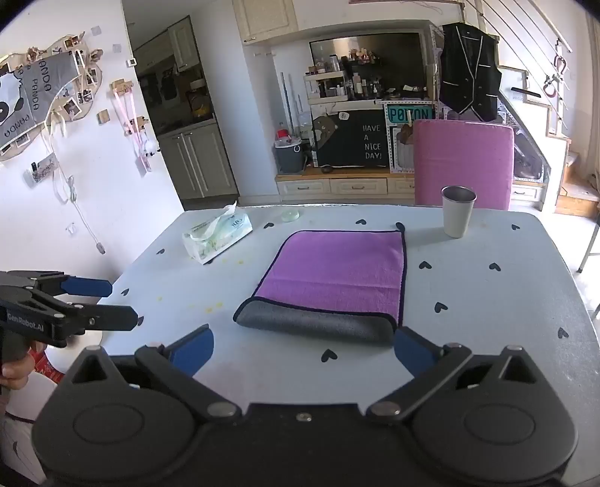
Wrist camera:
<question>What depth does the camera see the spot at pixel [157, 210] at? (Unit: feet) No need to be exact. Don't use digits.</question>
<answer>four feet</answer>
<question>Between the spot at pixel [434, 214] and the spot at pixel [269, 332], which is further from where the shot was taken?</question>
<answer>the spot at pixel [434, 214]</answer>
<question>Does the spot at pixel [183, 67] fall at a range of less than 5 feet from the camera?</question>
<answer>no</answer>
